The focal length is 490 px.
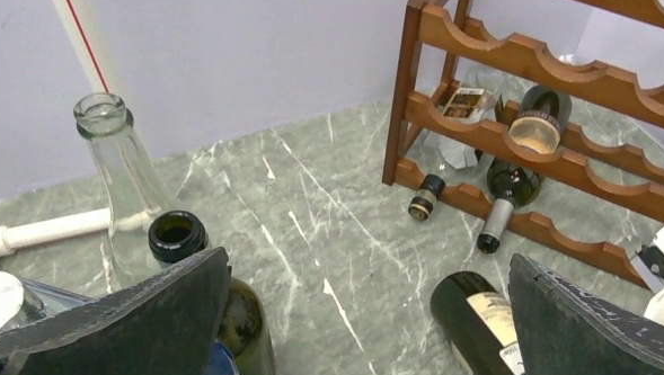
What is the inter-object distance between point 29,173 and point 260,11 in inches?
13.92

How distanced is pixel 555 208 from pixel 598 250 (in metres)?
0.099

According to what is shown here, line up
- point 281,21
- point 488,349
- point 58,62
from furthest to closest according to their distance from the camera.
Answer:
point 281,21 > point 58,62 > point 488,349

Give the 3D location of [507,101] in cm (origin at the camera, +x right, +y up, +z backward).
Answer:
(27.3, 13.3, -73.3)

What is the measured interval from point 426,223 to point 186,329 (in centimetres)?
53.8

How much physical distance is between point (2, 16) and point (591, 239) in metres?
0.725

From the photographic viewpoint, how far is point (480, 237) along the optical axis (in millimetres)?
581

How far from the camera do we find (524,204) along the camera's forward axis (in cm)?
62.5

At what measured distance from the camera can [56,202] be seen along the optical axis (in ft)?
2.141

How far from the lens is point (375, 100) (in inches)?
31.54

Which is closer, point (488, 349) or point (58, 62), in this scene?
point (488, 349)

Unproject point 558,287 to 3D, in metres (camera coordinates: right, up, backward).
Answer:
(0.052, -0.023, -0.105)

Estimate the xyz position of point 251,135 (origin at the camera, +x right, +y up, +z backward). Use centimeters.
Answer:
(-11.5, 7.6, -74.0)

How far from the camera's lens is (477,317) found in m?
0.444

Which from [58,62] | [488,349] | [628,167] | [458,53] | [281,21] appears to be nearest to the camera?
[488,349]

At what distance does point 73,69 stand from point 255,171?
0.788 feet

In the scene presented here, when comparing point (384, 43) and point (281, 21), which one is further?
point (384, 43)

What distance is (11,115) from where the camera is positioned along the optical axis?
0.599m

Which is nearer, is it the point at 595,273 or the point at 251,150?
the point at 595,273

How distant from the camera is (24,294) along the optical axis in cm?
22.2

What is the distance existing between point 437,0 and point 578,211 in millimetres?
354

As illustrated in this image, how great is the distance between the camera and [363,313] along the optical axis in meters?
0.550

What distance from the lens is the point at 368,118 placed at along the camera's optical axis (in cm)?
77.2
